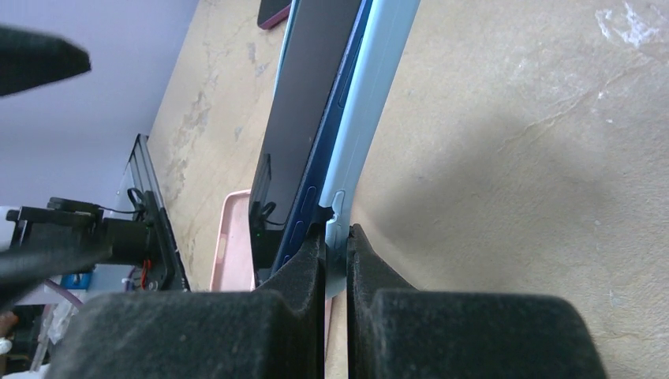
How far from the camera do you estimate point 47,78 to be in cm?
13.1

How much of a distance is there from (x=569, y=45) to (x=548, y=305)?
16.1 centimetres

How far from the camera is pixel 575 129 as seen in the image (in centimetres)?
14.2

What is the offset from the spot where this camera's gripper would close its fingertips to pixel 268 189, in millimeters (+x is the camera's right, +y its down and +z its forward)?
(-31, -18, 3)

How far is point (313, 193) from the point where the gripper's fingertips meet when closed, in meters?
0.044

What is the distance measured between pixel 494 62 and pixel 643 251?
0.107 meters

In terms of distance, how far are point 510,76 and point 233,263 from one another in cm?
26.7

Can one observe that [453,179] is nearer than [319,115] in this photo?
No

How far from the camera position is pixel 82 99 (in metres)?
0.594

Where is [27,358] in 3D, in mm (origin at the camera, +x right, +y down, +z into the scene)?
(-1258, 655, 1361)

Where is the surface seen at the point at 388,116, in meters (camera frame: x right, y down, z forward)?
(0.030, -0.050, 0.219)

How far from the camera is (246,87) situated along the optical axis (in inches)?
14.83

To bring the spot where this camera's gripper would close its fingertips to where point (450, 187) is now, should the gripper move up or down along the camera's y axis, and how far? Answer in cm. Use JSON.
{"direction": "up", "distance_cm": 1.9}

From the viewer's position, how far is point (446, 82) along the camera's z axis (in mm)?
192

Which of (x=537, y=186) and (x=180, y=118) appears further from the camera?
(x=180, y=118)

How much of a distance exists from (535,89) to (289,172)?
120 millimetres

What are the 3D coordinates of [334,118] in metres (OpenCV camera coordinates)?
(-0.002, -0.022, 0.097)

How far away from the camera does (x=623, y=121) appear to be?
0.430 ft

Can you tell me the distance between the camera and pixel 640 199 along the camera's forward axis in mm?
123

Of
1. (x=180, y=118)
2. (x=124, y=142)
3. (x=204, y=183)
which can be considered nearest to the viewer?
(x=204, y=183)

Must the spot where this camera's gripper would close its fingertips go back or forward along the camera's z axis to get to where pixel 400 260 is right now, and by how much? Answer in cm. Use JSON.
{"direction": "forward", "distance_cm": 4.3}

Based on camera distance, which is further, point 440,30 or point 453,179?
point 440,30

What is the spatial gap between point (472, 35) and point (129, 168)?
70.4 centimetres

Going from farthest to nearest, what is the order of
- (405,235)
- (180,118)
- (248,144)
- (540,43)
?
(180,118), (248,144), (405,235), (540,43)

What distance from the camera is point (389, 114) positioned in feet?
0.716

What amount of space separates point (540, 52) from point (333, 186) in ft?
0.414

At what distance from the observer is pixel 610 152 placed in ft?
0.434
